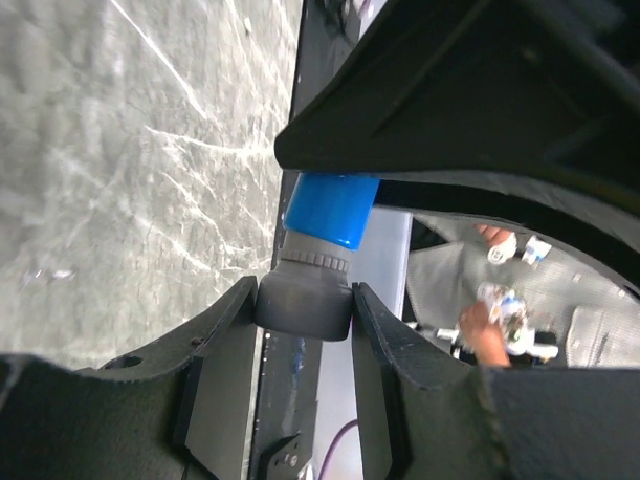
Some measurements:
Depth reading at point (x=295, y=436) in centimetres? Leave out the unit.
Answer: 41.6
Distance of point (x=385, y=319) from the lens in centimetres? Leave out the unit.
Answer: 10.2
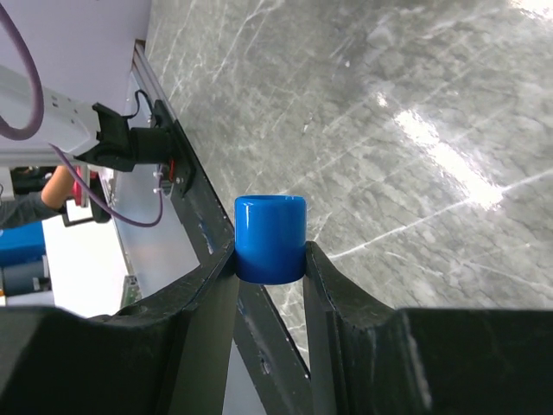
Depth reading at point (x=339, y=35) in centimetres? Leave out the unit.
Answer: 28.3
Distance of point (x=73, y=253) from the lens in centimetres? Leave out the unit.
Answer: 215.8
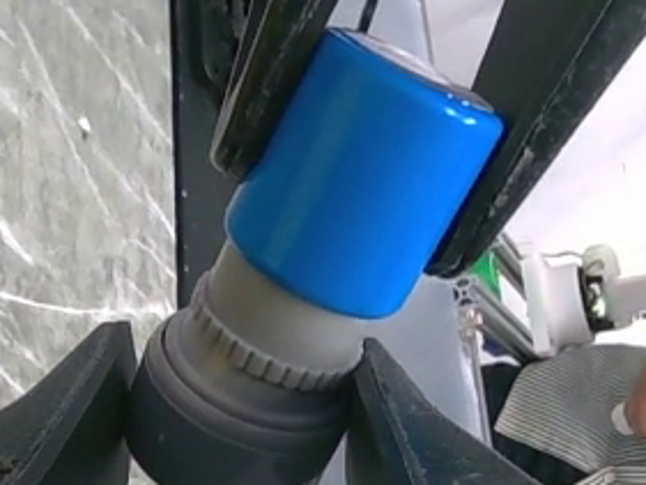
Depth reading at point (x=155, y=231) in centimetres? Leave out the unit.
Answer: 44.2
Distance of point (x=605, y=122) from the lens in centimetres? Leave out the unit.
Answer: 161.8
